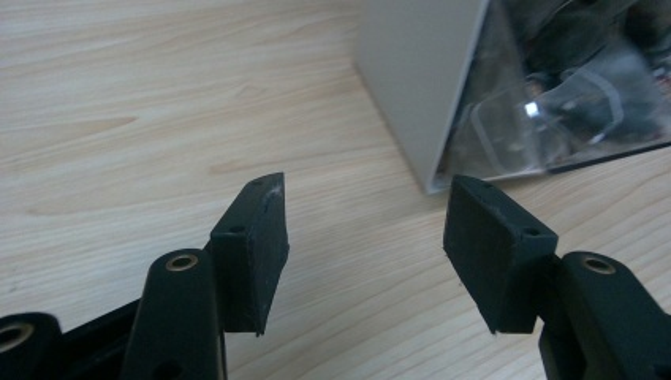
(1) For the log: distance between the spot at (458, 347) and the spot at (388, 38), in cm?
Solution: About 17cm.
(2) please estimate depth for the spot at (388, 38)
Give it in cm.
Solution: About 21cm.
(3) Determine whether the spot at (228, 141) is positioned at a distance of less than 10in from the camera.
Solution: Yes.
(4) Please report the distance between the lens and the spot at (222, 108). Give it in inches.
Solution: About 9in.
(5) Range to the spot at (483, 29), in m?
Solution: About 0.14m.
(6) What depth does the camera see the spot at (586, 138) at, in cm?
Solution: About 15cm.
